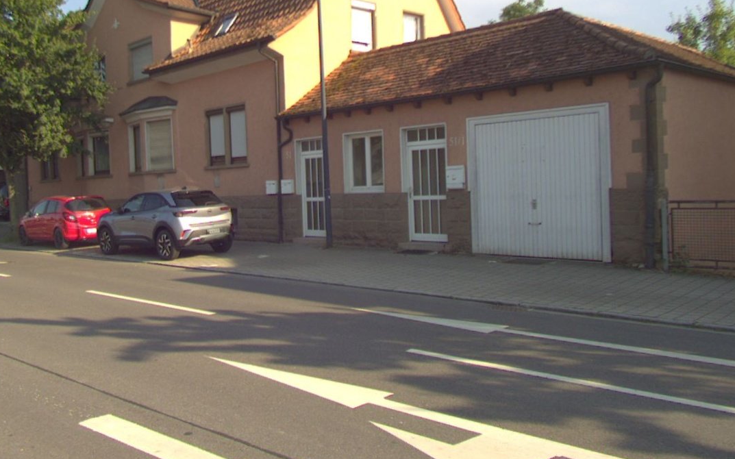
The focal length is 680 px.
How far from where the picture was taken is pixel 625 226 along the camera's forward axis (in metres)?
11.9

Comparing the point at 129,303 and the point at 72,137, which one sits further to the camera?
the point at 72,137

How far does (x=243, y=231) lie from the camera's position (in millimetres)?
17916

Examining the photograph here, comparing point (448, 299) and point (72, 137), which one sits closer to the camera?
point (448, 299)

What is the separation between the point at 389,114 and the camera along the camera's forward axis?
1463 cm

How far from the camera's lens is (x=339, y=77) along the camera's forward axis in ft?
56.8

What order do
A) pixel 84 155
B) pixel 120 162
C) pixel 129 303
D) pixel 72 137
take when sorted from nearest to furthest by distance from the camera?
pixel 129 303 → pixel 84 155 → pixel 120 162 → pixel 72 137

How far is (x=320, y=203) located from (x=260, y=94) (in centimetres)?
322

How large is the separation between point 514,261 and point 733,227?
4510 mm

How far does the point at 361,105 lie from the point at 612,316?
25.3 feet

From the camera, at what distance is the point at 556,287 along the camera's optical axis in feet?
33.7

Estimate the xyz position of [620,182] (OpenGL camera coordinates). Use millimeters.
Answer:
(3985, 749, -11895)

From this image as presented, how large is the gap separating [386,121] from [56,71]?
10.5 meters

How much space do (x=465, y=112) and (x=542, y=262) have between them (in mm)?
3122

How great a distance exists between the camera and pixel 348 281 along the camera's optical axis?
11.4m

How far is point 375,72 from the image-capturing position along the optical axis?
1643 centimetres

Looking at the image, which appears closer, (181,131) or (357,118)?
(357,118)

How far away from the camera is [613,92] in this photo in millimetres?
11815

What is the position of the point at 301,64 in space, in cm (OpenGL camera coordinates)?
(-166, 404, -1709)

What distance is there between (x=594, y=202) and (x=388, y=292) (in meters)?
4.09

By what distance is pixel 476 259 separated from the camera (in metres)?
12.9

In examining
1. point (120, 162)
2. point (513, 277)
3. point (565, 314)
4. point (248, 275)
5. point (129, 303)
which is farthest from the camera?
point (120, 162)

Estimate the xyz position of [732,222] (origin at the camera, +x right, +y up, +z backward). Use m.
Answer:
(6.65, 0.16, -14.12)
